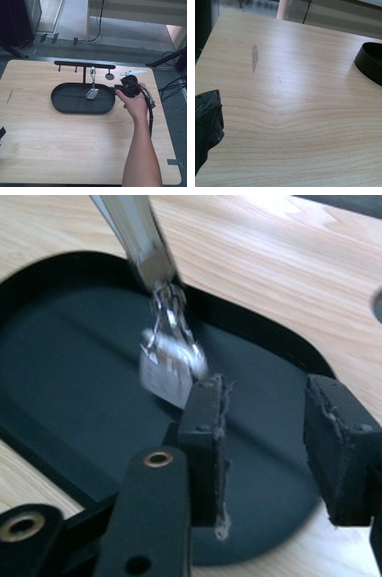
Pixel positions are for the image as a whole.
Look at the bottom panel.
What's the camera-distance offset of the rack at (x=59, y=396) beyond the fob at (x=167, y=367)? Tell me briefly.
Something like 0.042 meters.
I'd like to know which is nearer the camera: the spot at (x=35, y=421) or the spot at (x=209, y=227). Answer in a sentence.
It looks like the spot at (x=35, y=421) is nearer.
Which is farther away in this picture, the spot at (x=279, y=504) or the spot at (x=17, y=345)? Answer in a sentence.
That would be the spot at (x=17, y=345).
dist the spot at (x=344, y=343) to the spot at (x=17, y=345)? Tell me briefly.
Best guess: 0.261 meters.
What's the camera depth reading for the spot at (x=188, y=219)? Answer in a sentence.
Its depth is about 0.342 meters.
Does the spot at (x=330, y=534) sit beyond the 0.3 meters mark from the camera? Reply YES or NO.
NO.
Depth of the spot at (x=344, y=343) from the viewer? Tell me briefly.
Maybe 0.231 meters.
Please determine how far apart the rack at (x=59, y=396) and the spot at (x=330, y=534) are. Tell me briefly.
Looks like 0.207 meters.
